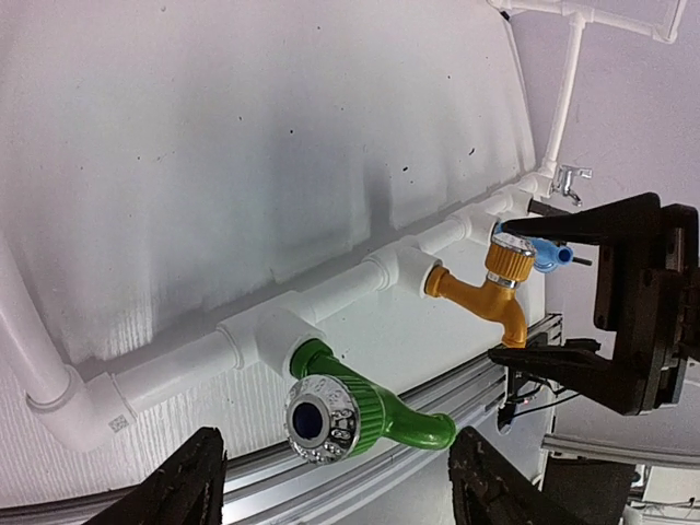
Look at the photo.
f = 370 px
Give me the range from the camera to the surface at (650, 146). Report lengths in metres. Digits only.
0.548
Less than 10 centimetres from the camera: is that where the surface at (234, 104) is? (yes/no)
no
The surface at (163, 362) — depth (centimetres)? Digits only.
18.9
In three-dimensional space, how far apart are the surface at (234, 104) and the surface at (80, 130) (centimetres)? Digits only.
11.4
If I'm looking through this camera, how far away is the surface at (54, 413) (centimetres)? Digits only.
12.8
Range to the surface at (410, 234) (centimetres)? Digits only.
38.8
